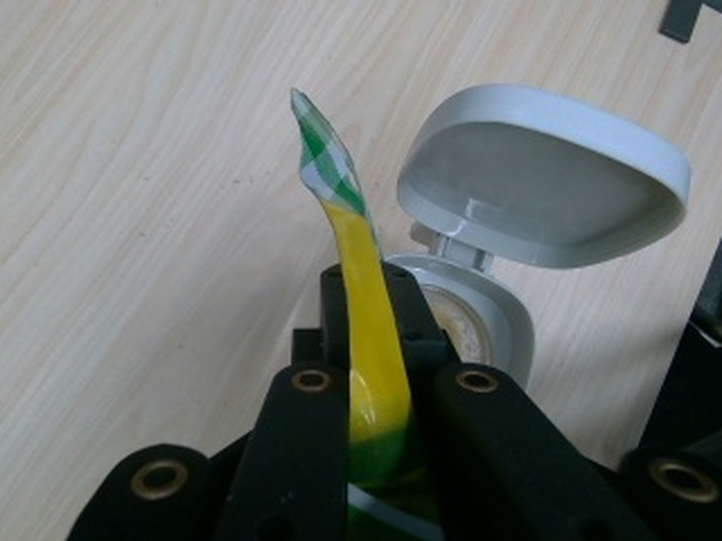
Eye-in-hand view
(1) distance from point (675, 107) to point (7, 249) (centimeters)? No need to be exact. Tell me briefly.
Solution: From point (675, 107) to point (7, 249) it is 43 centimeters.
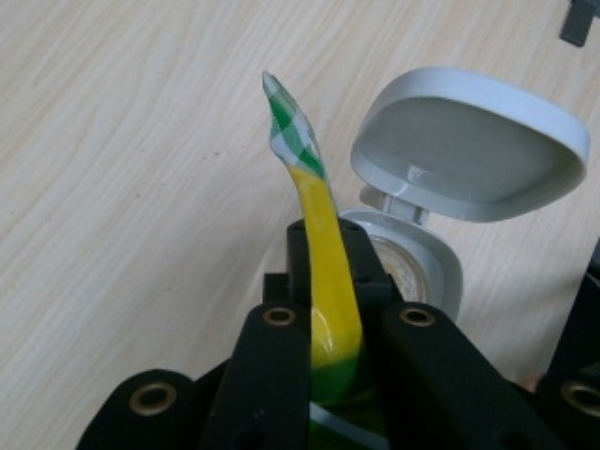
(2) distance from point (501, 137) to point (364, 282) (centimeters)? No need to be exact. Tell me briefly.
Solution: From point (501, 137) to point (364, 282) it is 8 centimeters.
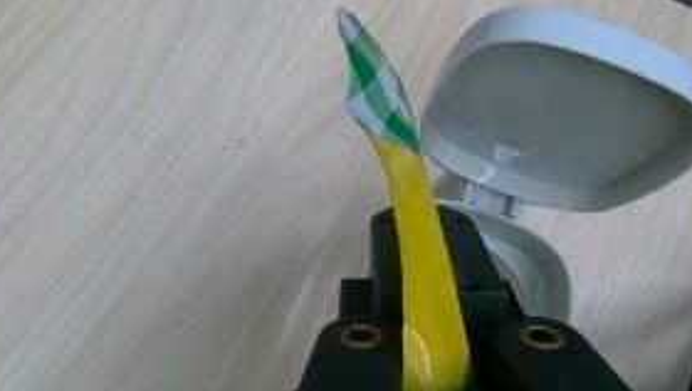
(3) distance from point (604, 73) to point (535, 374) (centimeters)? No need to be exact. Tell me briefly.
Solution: From point (604, 73) to point (535, 374) it is 10 centimeters.
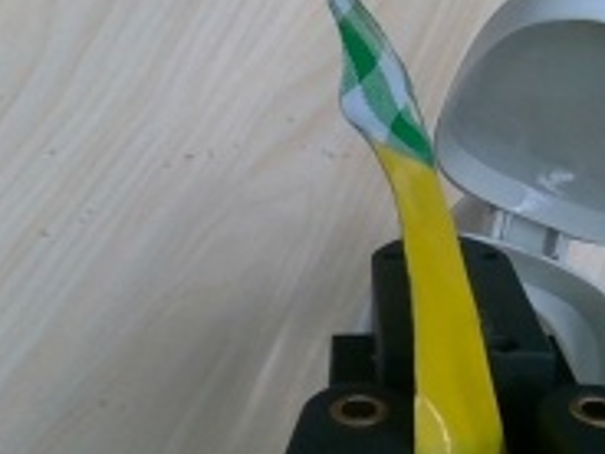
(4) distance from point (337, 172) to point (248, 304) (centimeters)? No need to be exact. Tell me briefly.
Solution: From point (337, 172) to point (248, 304) it is 7 centimeters.
